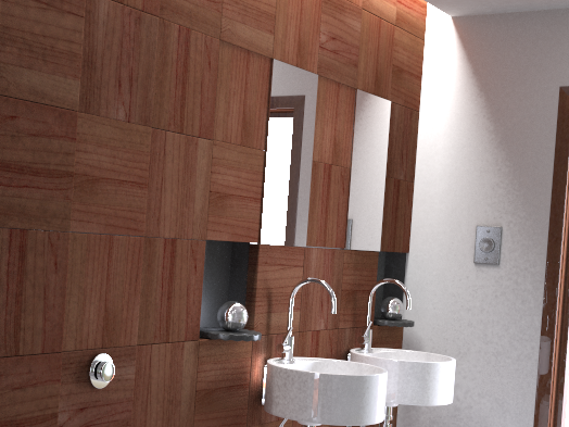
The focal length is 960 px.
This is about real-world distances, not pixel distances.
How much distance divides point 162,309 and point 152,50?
0.54 metres

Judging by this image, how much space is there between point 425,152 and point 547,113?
0.21 m

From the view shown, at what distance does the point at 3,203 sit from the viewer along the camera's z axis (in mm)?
2215

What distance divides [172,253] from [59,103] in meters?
0.47

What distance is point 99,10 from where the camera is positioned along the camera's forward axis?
2.09 metres

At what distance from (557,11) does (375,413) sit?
28.9 inches

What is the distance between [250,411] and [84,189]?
624 millimetres

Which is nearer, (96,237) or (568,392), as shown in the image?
(568,392)

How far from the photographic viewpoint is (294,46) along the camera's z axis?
183cm

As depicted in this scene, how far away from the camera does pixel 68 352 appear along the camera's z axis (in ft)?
6.83

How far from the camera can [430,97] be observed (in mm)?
1688

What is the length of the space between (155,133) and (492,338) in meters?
0.81

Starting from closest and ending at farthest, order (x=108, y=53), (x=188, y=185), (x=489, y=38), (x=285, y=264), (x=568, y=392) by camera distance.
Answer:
(x=568, y=392)
(x=489, y=38)
(x=285, y=264)
(x=188, y=185)
(x=108, y=53)

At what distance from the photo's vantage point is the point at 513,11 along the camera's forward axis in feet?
5.33

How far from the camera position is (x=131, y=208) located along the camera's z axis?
6.61 feet

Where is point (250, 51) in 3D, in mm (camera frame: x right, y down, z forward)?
(-68, -313, 1884)

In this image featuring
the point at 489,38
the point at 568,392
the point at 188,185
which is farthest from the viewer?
the point at 188,185

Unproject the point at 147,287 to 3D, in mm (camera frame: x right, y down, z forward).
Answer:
(-285, 153, 1982)

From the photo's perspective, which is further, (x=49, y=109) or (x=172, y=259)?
(x=49, y=109)

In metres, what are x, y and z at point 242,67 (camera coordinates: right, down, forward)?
(-0.08, -0.28, 1.89)

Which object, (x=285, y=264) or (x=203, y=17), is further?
(x=203, y=17)

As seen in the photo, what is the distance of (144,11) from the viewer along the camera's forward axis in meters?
2.03

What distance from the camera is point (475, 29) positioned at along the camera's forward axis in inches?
65.2
